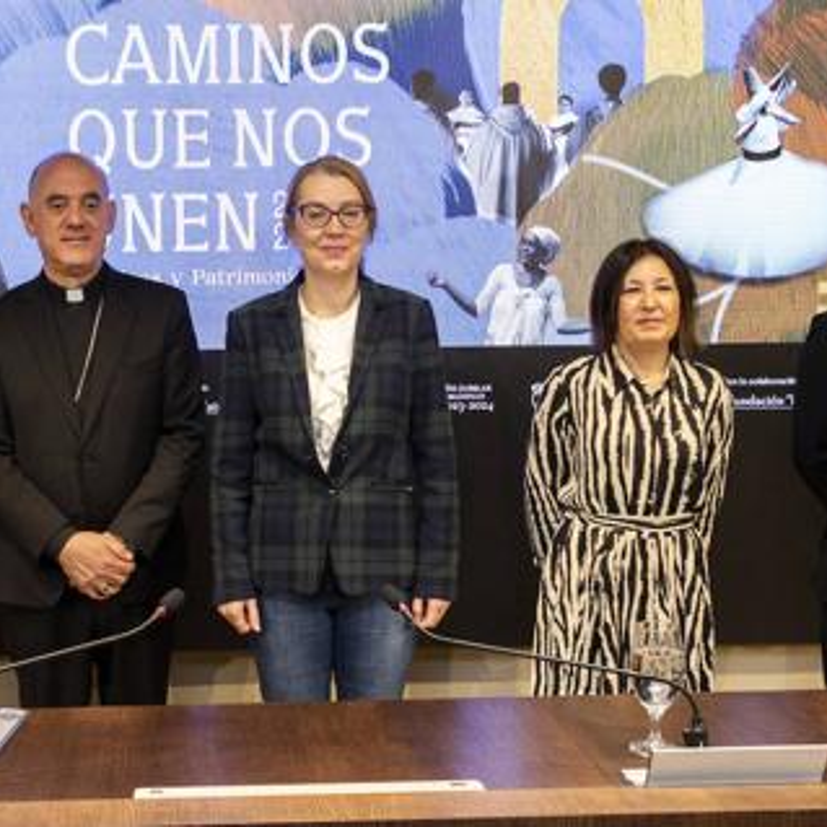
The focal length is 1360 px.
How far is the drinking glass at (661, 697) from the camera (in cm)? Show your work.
Opposite edges: (650, 620), (648, 756)
Real size ≈ 20.0 cm
Size in pixels = √((650 - 648)² + (756 - 620)²) = 136 px
Distance from the camera = focal length · real size / size in pixels = 1360 · 20.0 / 136 = 200.0 cm
